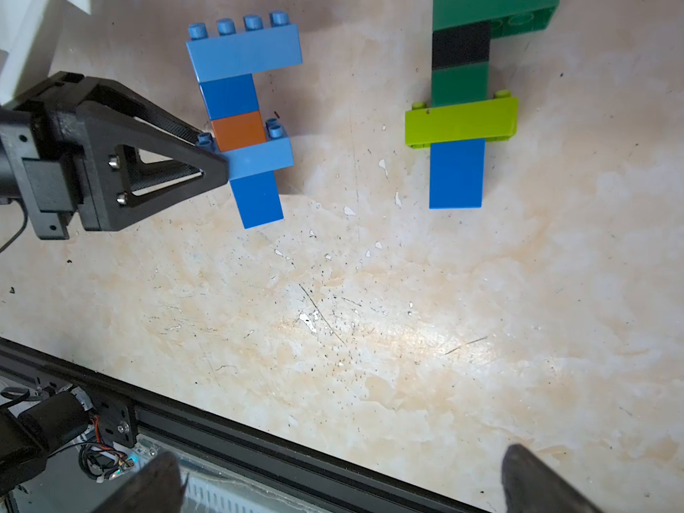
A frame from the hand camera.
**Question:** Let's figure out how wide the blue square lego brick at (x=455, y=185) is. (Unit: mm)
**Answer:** 31

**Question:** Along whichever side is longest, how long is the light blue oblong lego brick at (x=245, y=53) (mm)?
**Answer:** 65

